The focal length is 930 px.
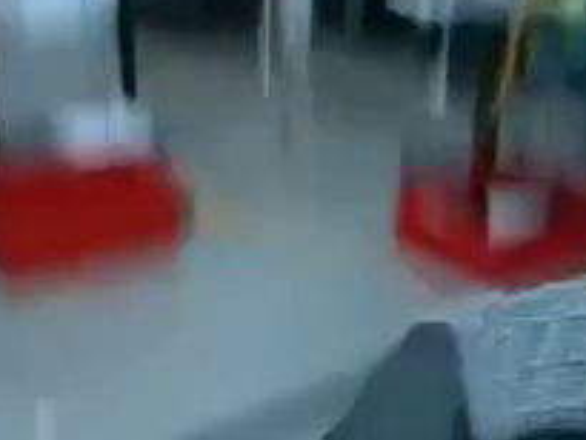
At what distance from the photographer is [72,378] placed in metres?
2.198

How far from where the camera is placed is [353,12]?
14.357ft

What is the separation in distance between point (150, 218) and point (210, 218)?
242 millimetres

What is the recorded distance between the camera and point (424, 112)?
4.067 metres

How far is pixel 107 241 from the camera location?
9.206 feet

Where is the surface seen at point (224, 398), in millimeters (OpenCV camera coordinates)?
(-151, 403, 2115)

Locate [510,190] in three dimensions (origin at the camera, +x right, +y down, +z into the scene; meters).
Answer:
(0.637, -0.088, 2.666)

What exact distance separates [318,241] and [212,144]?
3.133 ft

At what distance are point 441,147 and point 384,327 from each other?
1359mm

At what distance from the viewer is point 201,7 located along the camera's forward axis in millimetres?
4301

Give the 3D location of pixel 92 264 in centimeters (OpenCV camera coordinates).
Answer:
(-57.4, 12.8, 273.7)

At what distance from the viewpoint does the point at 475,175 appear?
9.213ft

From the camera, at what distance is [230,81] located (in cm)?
440.9

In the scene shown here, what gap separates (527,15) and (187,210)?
1.201 metres

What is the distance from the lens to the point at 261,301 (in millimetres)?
2527

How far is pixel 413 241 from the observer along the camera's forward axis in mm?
2782
